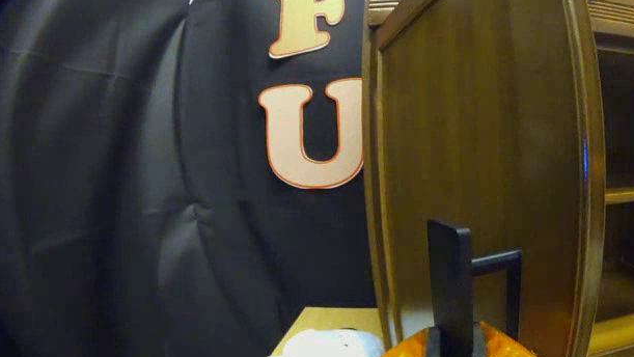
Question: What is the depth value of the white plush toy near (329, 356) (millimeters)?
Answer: 493 mm.

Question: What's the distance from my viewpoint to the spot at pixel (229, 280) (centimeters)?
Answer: 91.4 cm.

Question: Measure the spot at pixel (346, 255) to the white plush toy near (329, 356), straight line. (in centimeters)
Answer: 40.6 cm.

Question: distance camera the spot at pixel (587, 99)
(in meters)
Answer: 0.088 m.

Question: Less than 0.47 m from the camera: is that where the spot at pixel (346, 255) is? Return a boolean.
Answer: False

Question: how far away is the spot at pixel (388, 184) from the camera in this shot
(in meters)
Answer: 0.336 m.

